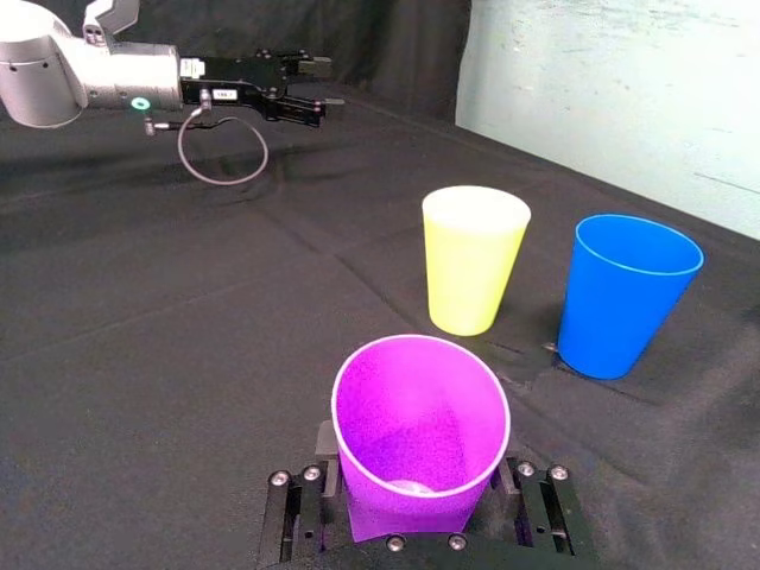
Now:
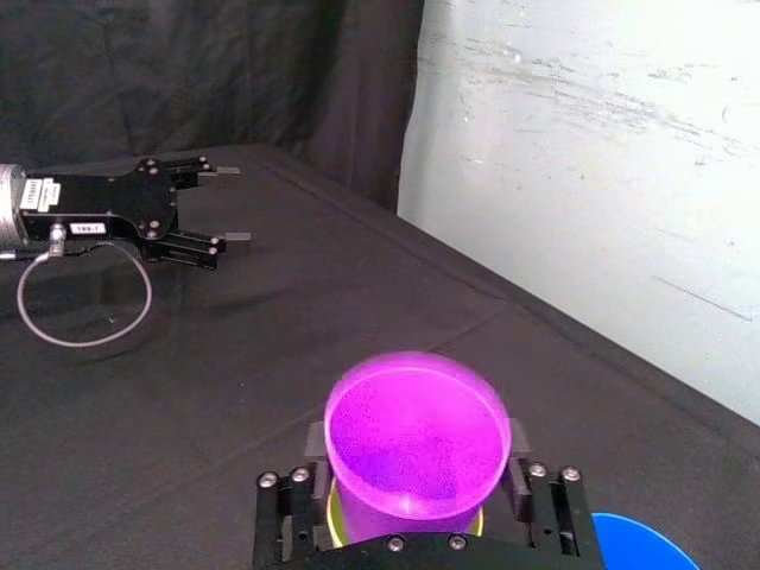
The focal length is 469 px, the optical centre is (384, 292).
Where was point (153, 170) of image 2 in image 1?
[267, 56]
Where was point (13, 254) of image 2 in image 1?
[168, 125]
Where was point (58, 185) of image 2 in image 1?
[203, 63]
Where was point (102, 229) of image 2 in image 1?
[235, 96]
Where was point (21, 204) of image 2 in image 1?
[181, 73]
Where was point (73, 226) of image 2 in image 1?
[214, 92]
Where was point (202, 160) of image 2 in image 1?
[302, 52]
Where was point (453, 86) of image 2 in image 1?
[504, 18]
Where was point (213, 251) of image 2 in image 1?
[317, 109]
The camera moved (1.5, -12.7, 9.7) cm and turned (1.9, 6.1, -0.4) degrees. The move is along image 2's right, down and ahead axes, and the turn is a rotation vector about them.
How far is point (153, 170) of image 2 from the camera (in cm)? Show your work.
Match in image 1: (267, 56)
Lens distortion: small
With the camera's turn undone = (267, 56) rotated by (-1.9, -6.1, 0.4) degrees = (216, 67)
Disparity in y = 67 − 170 = -103 px
Pixels from centre = 67 − 292 = -225 px
Depth = (focal length × move down − pixels from centre × move ahead) / disparity = (469 × (-12.7) − (-225) × 9.7) / (-103) = (-5956.3 − (-2182.5)) / (-103) = -3773.8 / (-103) = 36.6 cm
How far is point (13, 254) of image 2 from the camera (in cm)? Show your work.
Match in image 1: (168, 125)
Lens distortion: small
With the camera's turn undone = (168, 125) rotated by (-1.9, -6.1, 0.4) degrees = (108, 132)
Disparity in y = 132 − 254 = -122 px
Pixels from centre = 132 − 292 = -160 px
Depth = (focal length × move down − pixels from centre × move ahead) / disparity = (469 × (-12.7) − (-160) × 9.7) / (-122) = (-5956.3 − (-1552)) / (-122) = -4404.3 / (-122) = 36.1 cm
